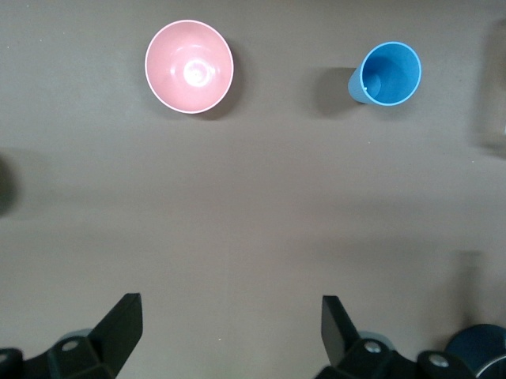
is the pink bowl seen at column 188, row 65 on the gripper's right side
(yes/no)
No

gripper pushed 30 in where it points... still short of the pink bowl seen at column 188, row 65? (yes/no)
No

